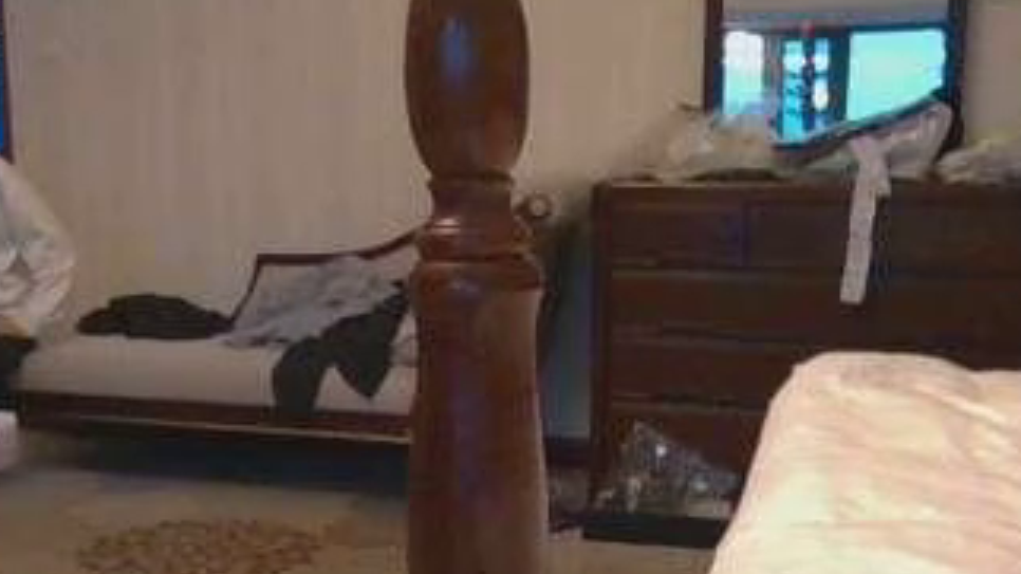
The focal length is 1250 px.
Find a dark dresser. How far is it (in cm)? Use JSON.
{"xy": [718, 274], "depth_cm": 327.3}
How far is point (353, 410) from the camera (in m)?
3.33
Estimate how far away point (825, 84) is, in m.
3.54
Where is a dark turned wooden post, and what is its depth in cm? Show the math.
Pixel: (477, 436)
Endpoints: (421, 255), (532, 253)
Span in pixels = √((532 − 421)² + (255 − 253)²) = 111 px
Real span ≈ 7.4 cm
Depth = focal length × real span / span in pixels = 1250 × 7.4 / 111 = 83.3 cm
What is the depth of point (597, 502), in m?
3.32
